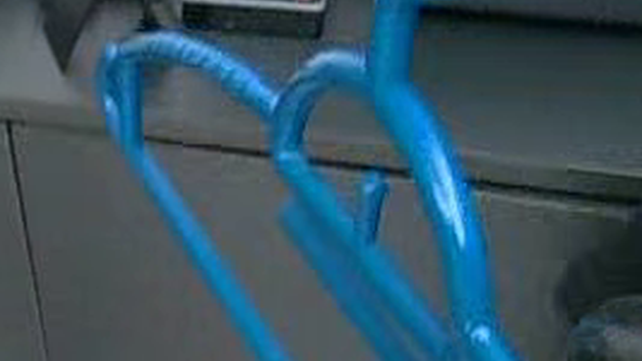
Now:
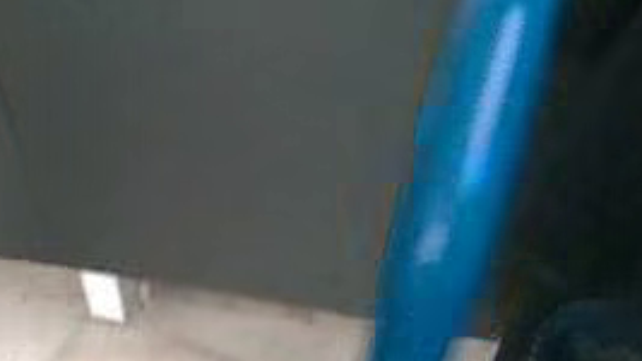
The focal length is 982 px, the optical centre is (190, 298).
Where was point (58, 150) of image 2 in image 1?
[81, 345]
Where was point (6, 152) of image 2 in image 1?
[34, 345]
